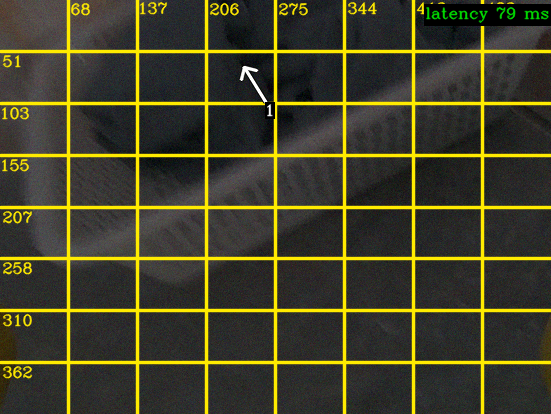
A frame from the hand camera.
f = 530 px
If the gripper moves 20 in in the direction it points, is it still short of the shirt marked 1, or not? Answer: No
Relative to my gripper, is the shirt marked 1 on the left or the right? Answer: Left
